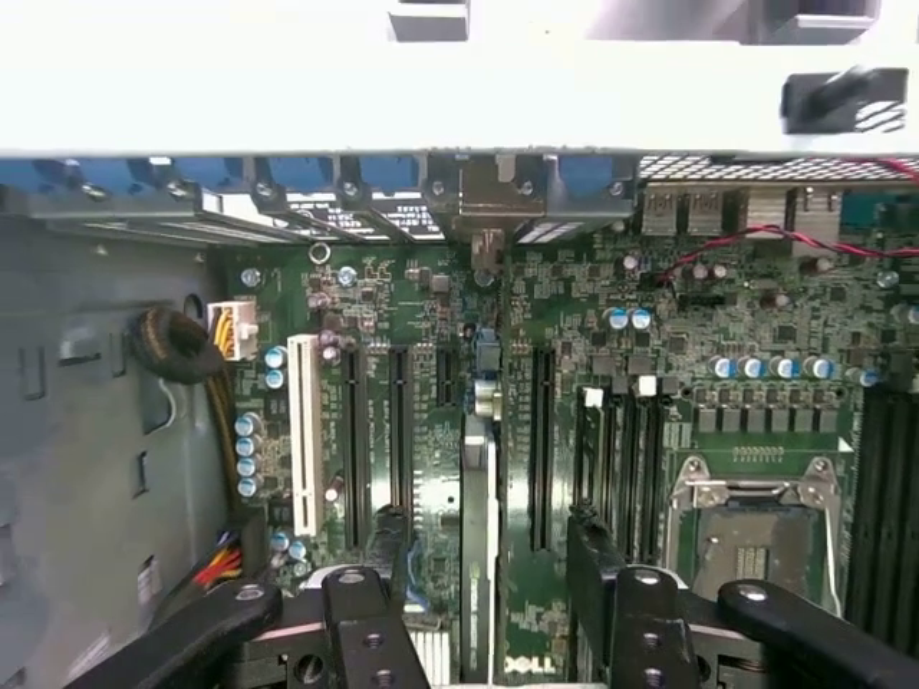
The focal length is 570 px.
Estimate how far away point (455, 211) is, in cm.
13.3
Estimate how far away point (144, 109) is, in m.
0.090
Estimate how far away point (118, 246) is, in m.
0.179
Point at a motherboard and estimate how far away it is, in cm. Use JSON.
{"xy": [665, 369], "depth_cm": 24.3}
